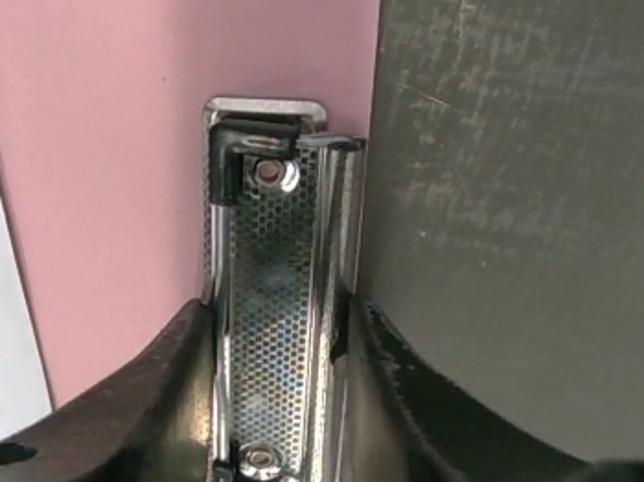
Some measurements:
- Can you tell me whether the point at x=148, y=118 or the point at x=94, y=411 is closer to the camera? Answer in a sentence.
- Of the point at x=148, y=118 and the point at x=94, y=411, the lower depth value goes to the point at x=94, y=411.
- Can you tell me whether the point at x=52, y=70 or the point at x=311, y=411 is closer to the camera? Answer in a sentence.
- Of the point at x=52, y=70 and the point at x=311, y=411, the lower depth value goes to the point at x=52, y=70.
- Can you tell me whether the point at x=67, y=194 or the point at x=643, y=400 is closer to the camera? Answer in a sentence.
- Of the point at x=67, y=194 and the point at x=643, y=400, the lower depth value goes to the point at x=67, y=194.
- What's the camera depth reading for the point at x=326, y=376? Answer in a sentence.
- The estimated depth of the point at x=326, y=376 from the camera is 14.8 centimetres.
